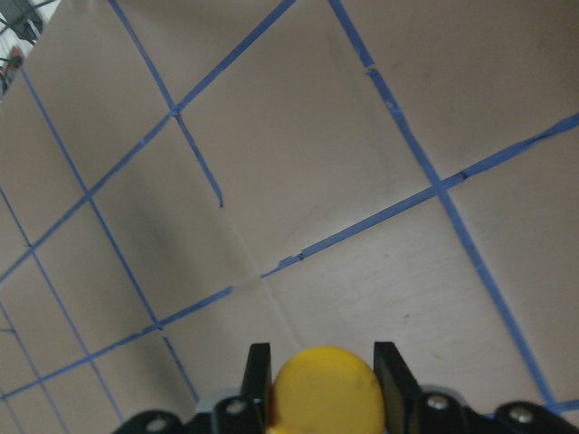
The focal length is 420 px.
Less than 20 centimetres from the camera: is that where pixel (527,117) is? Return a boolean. false
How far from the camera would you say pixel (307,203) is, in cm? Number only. 48.0
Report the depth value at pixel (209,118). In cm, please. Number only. 51.6
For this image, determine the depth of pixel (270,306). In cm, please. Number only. 54.9
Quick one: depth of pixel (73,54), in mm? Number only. 608
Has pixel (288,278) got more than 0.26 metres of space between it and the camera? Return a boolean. true
